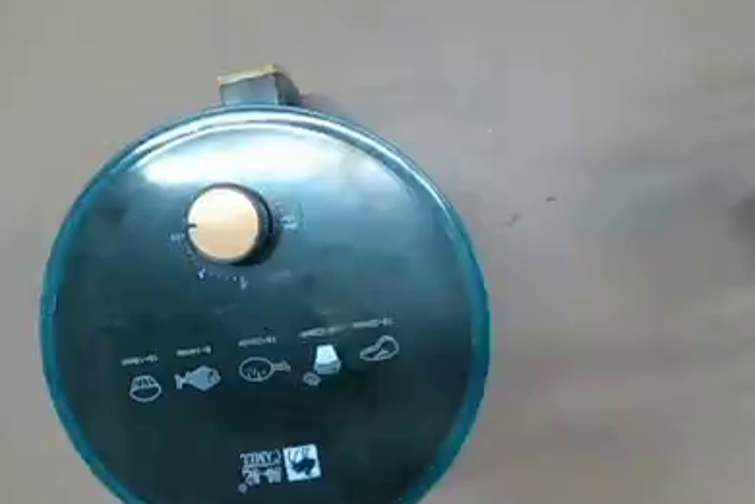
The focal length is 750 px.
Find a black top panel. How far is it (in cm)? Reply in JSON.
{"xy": [270, 425], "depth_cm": 34.7}
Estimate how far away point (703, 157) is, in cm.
57.1
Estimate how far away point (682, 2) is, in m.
0.557
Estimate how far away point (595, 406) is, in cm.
60.2
